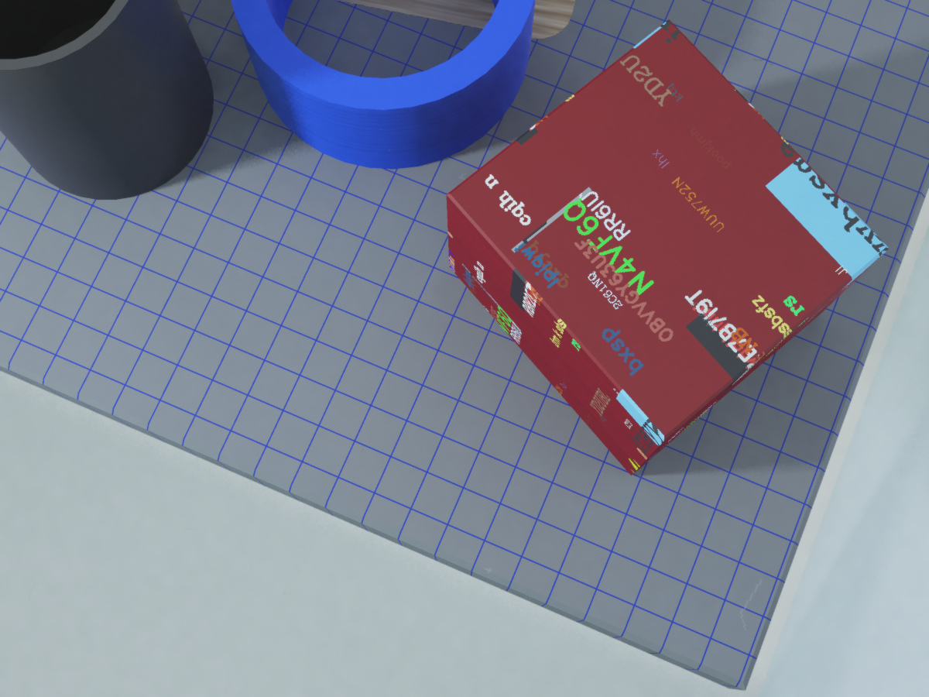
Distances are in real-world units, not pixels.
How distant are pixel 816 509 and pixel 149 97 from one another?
2.897ft

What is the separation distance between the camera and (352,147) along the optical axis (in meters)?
0.414

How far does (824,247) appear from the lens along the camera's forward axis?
0.349 metres

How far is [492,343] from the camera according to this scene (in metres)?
0.414

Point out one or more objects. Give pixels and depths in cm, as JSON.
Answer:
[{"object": "box", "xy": [653, 244], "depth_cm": 34.9}]

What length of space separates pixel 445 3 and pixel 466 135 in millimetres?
56

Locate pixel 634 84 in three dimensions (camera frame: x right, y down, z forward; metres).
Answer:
(0.048, -0.075, 0.360)

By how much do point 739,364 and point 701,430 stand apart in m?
0.070

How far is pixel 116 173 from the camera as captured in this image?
406mm

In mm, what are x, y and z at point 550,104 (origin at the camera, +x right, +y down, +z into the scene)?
(30, -84, 434)

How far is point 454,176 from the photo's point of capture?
428mm

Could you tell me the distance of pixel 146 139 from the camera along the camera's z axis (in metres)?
0.394

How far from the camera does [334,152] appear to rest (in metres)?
0.423

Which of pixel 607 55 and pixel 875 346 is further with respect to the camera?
pixel 875 346

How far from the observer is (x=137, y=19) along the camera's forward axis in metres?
0.345

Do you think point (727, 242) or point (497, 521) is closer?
point (727, 242)

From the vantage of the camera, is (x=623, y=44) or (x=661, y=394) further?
(x=623, y=44)

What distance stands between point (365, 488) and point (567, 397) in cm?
7.1
